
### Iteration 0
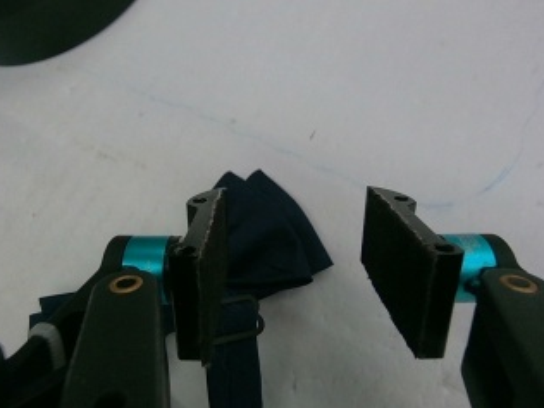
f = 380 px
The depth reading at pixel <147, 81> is 195 mm.
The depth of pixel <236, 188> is 154 mm.

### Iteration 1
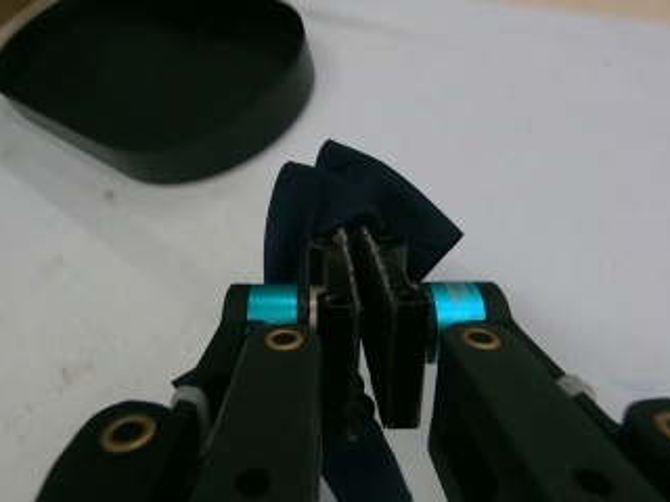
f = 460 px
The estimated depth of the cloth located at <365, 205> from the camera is 93 mm.
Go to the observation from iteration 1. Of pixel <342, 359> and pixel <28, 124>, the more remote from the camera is pixel <28, 124>.

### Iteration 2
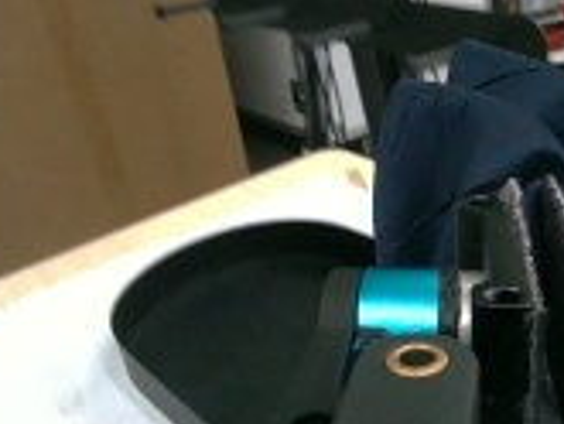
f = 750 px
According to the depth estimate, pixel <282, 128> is 2530 mm from the camera.
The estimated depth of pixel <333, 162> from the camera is 715 mm.
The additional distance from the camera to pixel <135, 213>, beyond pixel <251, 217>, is 1460 mm.
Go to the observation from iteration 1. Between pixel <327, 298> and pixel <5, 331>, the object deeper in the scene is pixel <5, 331>.

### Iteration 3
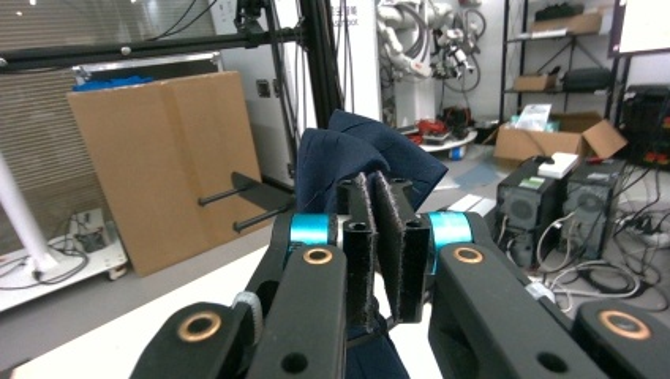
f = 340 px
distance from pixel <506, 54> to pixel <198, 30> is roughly 2268 mm
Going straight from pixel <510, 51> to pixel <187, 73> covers 2536 mm.
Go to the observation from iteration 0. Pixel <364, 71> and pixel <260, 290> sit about 111 mm from each other.
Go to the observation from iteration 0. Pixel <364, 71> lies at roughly 175 mm from the camera.
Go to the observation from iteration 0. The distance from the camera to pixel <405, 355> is 124 mm.
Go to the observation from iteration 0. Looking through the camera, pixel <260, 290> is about 135 mm away.
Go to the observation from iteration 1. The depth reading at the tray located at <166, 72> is 339 mm.
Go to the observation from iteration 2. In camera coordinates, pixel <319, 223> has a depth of 505 mm.
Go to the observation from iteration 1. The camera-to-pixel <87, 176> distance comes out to 291 mm.
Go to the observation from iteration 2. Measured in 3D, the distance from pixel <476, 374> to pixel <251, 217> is 546 mm.
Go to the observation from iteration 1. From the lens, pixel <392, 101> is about 269 mm away.
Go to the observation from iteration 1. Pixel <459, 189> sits 224 mm from the camera.
